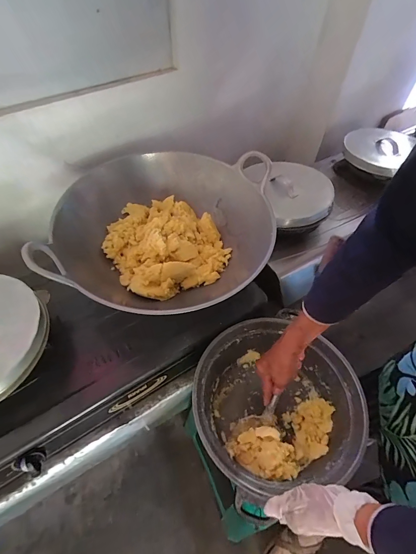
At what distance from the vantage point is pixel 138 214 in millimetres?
736

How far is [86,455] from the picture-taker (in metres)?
0.619

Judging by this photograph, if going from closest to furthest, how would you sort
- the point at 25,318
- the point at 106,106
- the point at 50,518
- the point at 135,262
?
the point at 25,318 → the point at 135,262 → the point at 106,106 → the point at 50,518

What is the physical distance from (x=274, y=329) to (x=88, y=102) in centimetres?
65.9

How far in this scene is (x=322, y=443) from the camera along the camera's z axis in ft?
1.916

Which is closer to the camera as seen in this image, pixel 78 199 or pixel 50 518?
pixel 78 199

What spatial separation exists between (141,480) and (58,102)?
3.450 ft

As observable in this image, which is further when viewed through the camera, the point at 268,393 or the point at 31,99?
the point at 31,99

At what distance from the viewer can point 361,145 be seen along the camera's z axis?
92.3 cm

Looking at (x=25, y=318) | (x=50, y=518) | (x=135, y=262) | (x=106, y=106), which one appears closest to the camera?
(x=25, y=318)

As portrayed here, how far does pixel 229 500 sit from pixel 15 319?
0.714 meters

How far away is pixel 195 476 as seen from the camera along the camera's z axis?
0.947 metres

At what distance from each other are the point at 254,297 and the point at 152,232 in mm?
271

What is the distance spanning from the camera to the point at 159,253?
0.617 m

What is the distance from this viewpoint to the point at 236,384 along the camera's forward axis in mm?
667

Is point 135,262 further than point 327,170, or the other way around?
point 327,170

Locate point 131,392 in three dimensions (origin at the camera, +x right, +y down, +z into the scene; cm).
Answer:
(-15.3, 23.2, 59.9)

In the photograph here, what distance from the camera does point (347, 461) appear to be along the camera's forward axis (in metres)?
0.504

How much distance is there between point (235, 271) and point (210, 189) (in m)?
0.232

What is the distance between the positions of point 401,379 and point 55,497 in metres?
0.982

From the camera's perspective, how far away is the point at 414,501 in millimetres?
506

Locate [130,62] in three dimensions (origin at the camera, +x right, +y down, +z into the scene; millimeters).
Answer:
(-167, -465, 646)

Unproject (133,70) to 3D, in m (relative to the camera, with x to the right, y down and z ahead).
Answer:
(-0.168, -0.468, 0.678)
